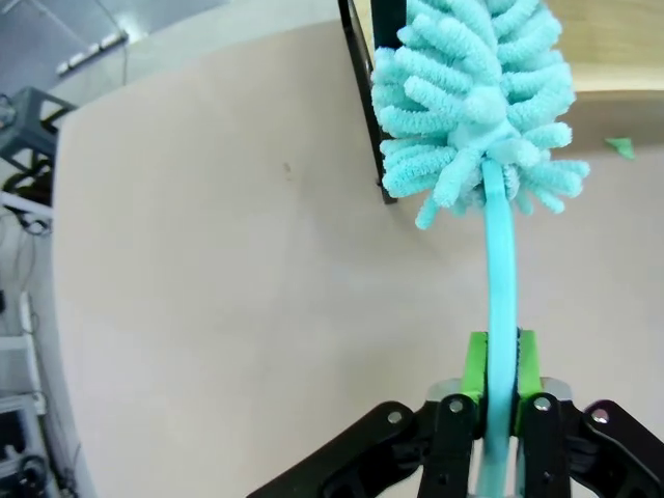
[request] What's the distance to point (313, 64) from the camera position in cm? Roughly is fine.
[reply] About 35 cm.
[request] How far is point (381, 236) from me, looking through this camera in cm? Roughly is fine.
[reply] About 33 cm.
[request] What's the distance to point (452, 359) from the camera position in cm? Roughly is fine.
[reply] About 33 cm.
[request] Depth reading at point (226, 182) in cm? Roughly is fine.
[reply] About 33 cm.
